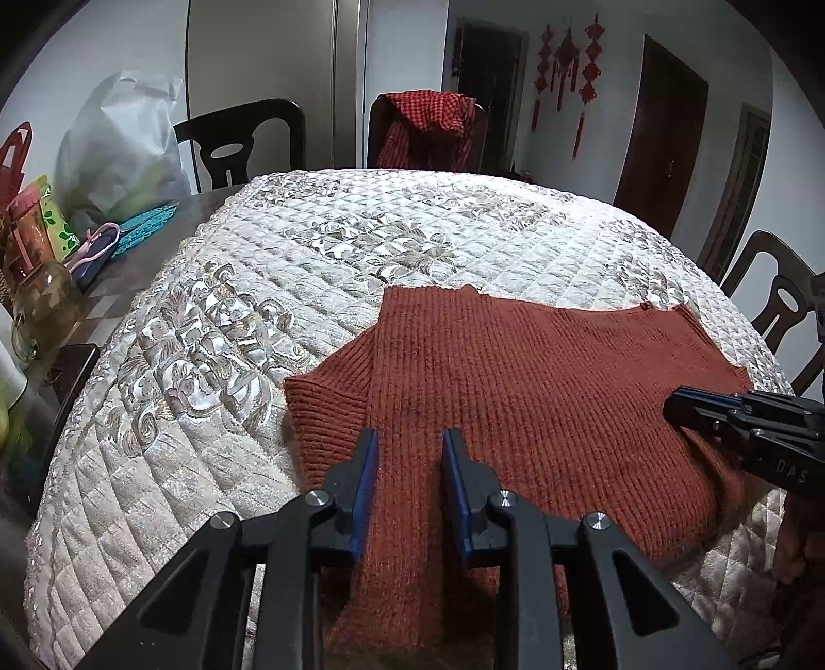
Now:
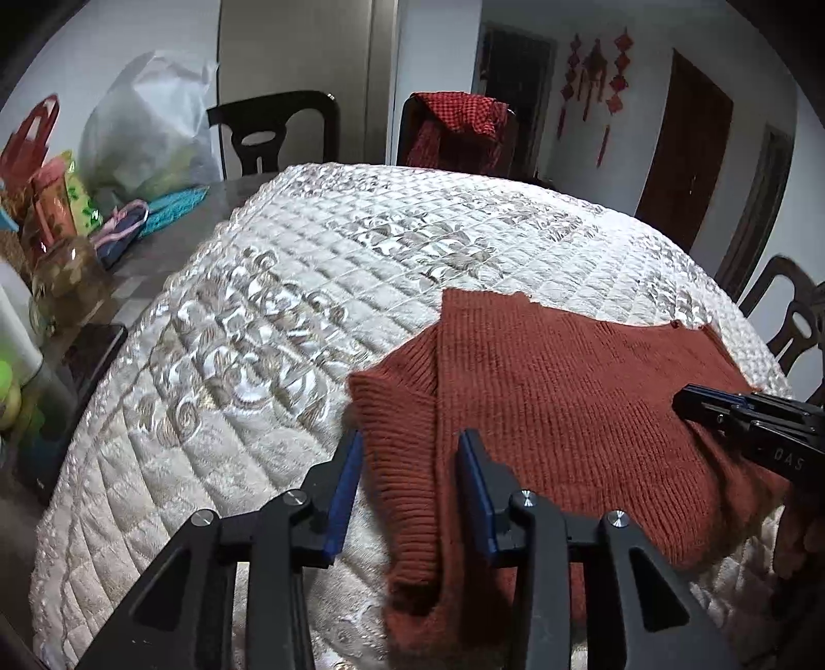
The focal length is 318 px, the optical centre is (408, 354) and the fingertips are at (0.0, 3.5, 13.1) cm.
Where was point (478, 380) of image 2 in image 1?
[411, 377]
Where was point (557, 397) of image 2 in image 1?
[498, 391]
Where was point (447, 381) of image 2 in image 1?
[379, 380]
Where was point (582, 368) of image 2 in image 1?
[532, 358]
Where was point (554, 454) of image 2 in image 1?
[491, 451]
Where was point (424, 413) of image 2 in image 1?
[354, 414]
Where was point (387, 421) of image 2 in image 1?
[317, 423]
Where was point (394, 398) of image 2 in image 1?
[324, 400]
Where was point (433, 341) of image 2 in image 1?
[372, 341]
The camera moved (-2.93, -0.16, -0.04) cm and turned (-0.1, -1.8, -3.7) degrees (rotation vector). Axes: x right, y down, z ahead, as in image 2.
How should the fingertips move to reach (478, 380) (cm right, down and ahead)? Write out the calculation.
Same point in image 1: (411, 377)
Lens distortion: small
With the camera's turn undone = (411, 377) rotated by (0.1, 1.8, 3.7) degrees = (420, 377)
Disparity in x = 420 − 478 = -58 px
Pixels from centre = 420 − 408 = 12 px
Depth = (focal length × move right − pixels from centre × move ahead) ÷ disparity = (318 × (-2.93) − 12 × (-0.04)) ÷ (-58) = (-931.74 − (-0.48)) ÷ (-58) = -931.26 ÷ (-58) = 16.1 cm
Right of the camera = (x − centre x) × depth ÷ focal length = (478 − 408) × 16.1 ÷ 318 = 3.5 cm
Down from the camera = (y − centre y) × depth ÷ focal length = (380 − 354) × 16.1 ÷ 318 = 1.3 cm
Offset = (right, down, depth) − fingertips = (3.5, 1.3, 16.1) − (0.0, 3.5, 13.1) = (3.5, -2.2, 3.0) cm
Between the fingers? no
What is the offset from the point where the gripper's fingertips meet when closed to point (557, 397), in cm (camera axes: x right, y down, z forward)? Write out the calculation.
Same point in image 1: (498, 391)
Lens distortion: too large to triangulate
Depth by eye ≈ 15.3 cm
Right of the camera ≈ 7.8 cm
Down from the camera ≈ 2.3 cm
Offset = (right, down, depth) − fingertips = (7.8, 2.3, 15.3) − (0.0, 3.5, 13.1) = (7.8, -1.2, 2.2) cm
Between the fingers? no
